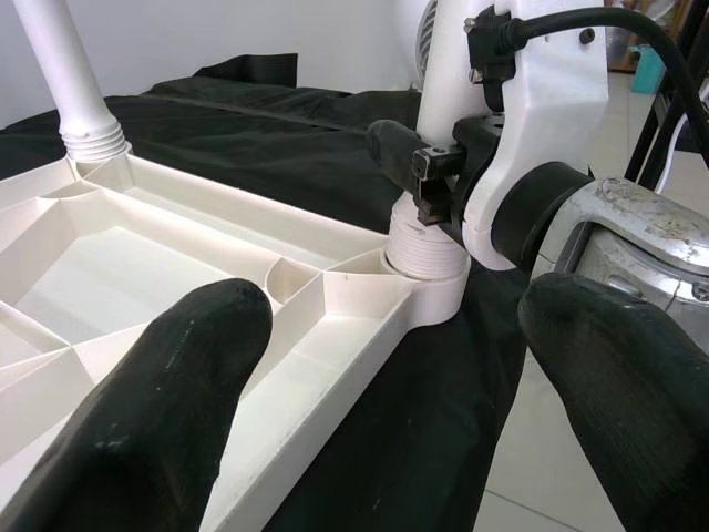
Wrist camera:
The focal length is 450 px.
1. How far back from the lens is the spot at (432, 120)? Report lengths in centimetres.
Approximately 22.8 cm
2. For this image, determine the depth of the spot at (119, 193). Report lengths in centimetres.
Approximately 36.2 cm
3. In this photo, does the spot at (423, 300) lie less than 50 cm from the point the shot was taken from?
Yep
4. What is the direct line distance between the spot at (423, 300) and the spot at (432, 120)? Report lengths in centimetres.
Approximately 11.3 cm
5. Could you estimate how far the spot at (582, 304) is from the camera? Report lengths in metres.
Approximately 0.083 m
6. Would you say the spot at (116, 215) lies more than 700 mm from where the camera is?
Nope
